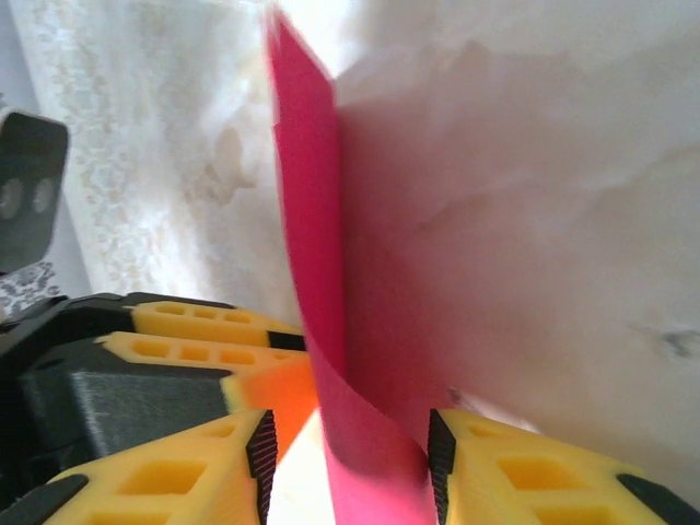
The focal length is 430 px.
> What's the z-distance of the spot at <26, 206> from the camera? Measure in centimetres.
Somewhere near 11.9 cm.
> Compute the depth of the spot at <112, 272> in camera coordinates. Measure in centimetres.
I'd say 43.5 cm.
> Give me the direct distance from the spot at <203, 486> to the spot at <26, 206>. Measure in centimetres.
approx 10.2 cm
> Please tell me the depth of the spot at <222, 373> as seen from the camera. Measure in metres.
0.110 m.
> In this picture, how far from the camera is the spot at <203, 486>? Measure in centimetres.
Close to 6.2 cm.
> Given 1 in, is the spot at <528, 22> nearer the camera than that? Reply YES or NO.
NO
